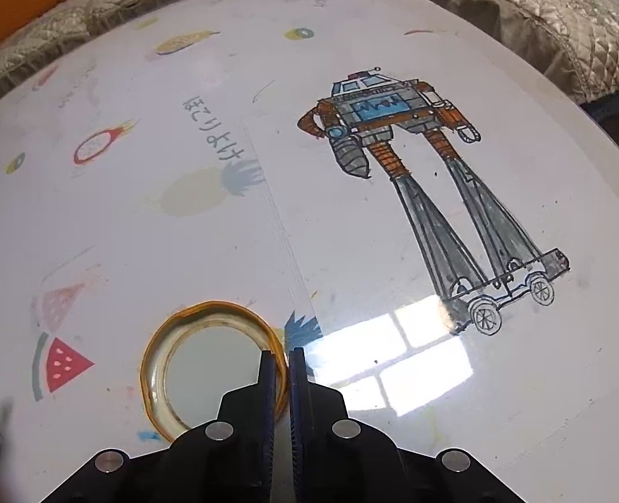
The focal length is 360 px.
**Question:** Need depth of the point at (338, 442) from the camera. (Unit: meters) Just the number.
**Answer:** 0.074

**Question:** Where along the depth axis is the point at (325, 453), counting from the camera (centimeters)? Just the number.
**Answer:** 7.3

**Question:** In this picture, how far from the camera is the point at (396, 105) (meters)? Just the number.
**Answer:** 0.207

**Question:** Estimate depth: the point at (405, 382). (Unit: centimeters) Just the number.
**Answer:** 12.6

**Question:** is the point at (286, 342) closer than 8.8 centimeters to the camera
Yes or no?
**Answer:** no

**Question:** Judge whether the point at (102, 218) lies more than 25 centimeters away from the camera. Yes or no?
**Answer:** no

